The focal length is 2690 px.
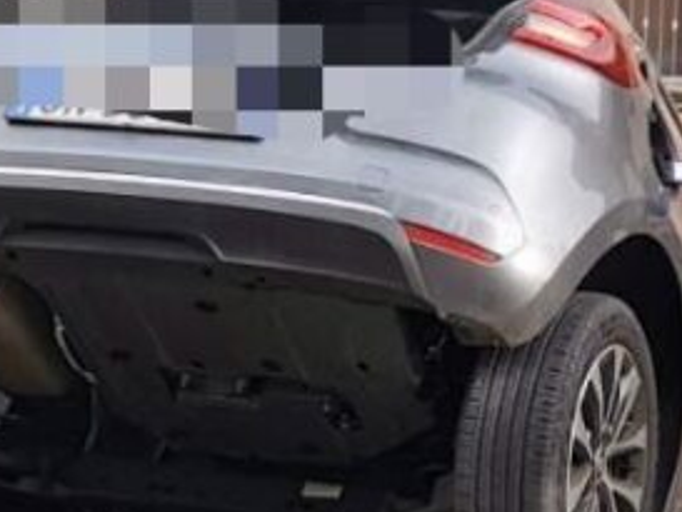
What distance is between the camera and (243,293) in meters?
4.86

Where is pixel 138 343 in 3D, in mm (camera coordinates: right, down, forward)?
(-388, 168, 5146)

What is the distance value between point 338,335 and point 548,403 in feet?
1.33

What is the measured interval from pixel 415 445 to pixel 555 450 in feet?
1.90

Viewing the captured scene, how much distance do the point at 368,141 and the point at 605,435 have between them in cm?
81

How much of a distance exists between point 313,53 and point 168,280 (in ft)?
1.66

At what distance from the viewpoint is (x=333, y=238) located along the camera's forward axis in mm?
4679

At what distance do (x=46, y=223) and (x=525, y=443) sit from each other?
95cm

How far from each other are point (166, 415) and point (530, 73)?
106 cm

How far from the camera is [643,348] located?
208 inches

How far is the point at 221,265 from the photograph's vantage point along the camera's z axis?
4752 mm

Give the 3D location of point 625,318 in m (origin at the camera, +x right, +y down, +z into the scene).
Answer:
(0.55, 0.12, 5.17)

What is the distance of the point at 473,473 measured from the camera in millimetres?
4887

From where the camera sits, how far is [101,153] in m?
4.82

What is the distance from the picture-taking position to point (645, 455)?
5431 millimetres

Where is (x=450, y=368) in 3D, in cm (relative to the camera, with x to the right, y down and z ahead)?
(21, 22, 524)

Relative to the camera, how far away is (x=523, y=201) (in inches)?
188

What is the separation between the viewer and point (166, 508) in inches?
215
